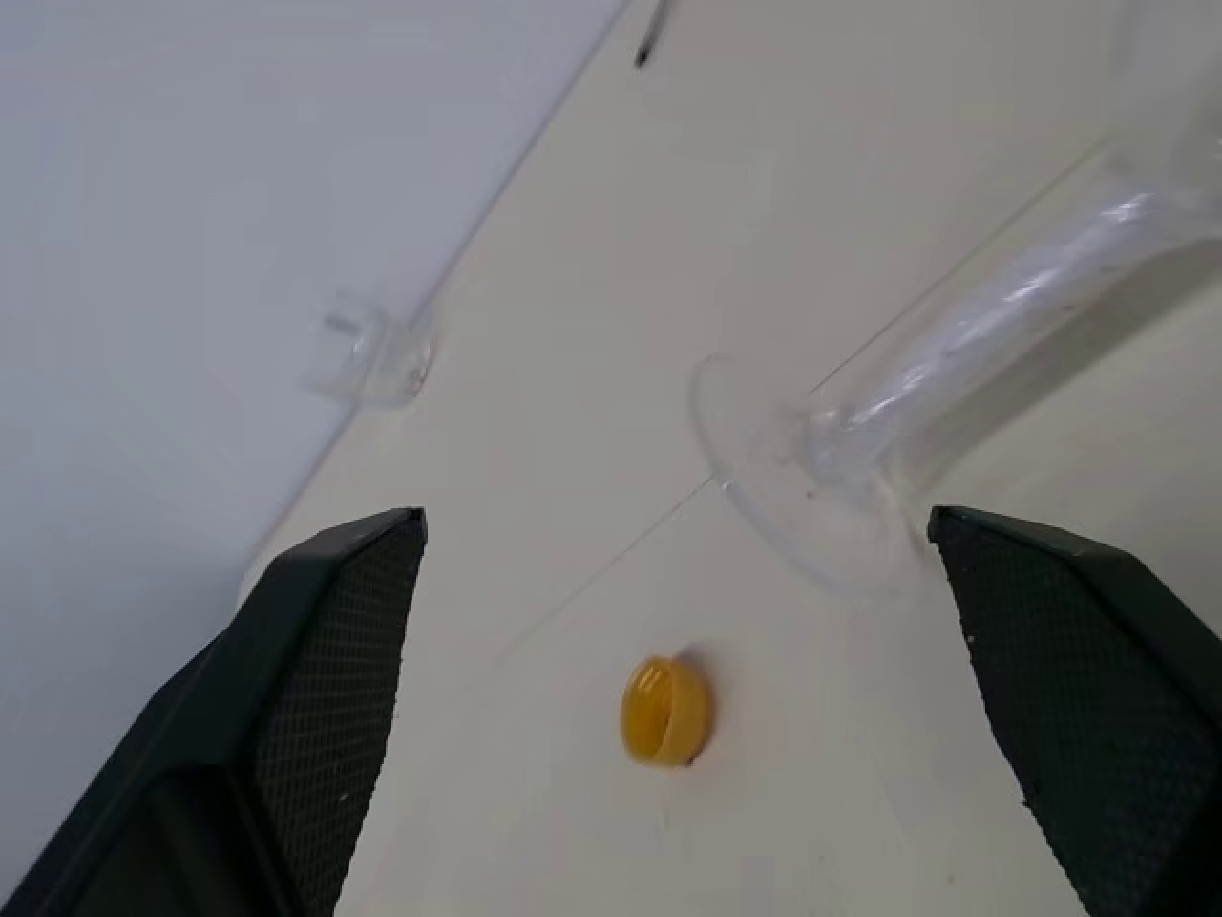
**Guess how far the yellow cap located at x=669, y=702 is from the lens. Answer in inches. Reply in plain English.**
The range from the camera to the yellow cap located at x=669, y=702 is 9in.

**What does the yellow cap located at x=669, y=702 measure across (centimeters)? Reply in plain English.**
The yellow cap located at x=669, y=702 measures 3cm across.

